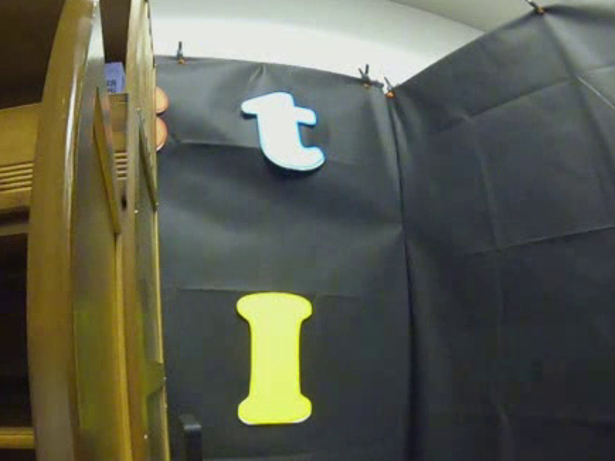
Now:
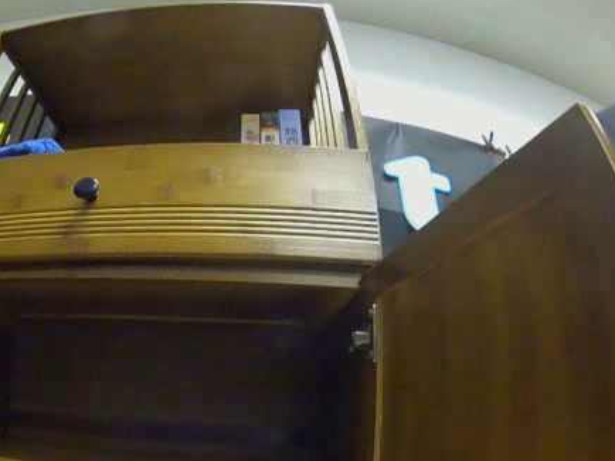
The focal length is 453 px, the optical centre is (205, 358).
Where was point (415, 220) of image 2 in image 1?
[274, 154]
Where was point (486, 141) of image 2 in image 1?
[362, 74]
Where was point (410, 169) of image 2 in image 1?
[271, 105]
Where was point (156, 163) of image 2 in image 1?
out of view
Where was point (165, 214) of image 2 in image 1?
out of view
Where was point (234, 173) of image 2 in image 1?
out of view
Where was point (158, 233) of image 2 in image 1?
out of view
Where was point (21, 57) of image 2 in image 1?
out of view
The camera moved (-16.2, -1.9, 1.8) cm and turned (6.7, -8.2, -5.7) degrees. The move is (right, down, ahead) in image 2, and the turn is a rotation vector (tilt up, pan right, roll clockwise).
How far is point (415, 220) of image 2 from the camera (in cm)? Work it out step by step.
Same point in image 1: (274, 154)
Lens distortion: too large to triangulate
Depth ~ 99.9 cm
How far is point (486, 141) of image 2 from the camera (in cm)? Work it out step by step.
Same point in image 1: (362, 74)
Lens distortion: too large to triangulate
Depth ~ 106.8 cm
